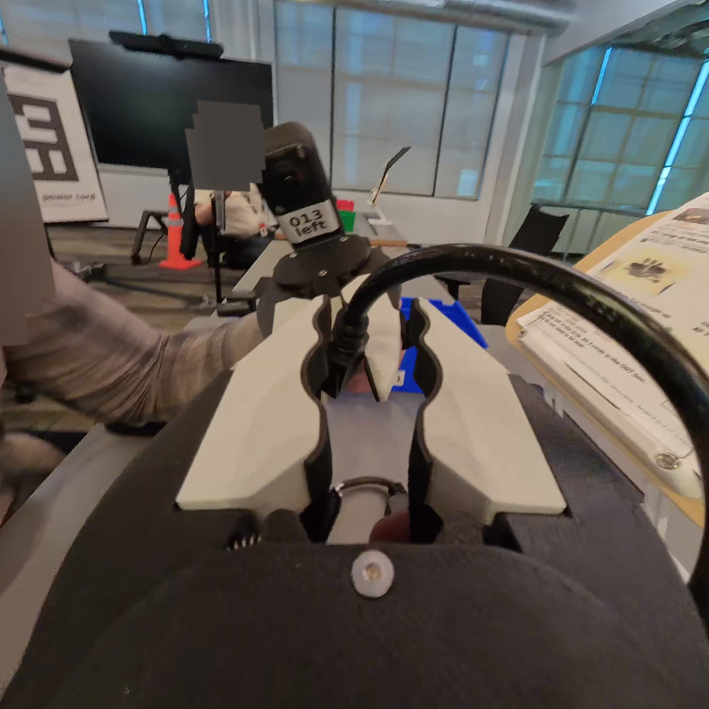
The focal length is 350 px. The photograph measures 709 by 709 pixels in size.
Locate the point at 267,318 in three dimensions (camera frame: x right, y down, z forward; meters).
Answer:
(-0.054, -0.024, 0.223)

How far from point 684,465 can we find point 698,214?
300mm

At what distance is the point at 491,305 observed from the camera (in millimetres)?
1422

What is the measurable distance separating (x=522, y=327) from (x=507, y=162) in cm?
542.2

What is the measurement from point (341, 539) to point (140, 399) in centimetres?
28.5

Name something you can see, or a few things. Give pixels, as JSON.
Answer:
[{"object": "black cord", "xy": [628, 324]}]

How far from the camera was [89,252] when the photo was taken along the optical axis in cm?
382.9

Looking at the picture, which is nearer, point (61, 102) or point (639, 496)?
point (639, 496)

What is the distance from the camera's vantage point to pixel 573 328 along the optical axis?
36.0 cm

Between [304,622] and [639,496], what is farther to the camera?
[639,496]

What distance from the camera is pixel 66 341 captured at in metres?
0.37

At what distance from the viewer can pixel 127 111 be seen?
10.255ft

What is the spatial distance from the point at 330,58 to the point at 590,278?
554.5 centimetres

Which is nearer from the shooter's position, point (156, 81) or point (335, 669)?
point (335, 669)

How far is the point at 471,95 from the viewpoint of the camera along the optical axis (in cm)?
444.9

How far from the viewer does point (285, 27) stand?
13.084ft

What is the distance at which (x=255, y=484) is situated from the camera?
0.223ft

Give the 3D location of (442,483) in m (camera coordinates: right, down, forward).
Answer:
(0.018, 0.026, 0.070)
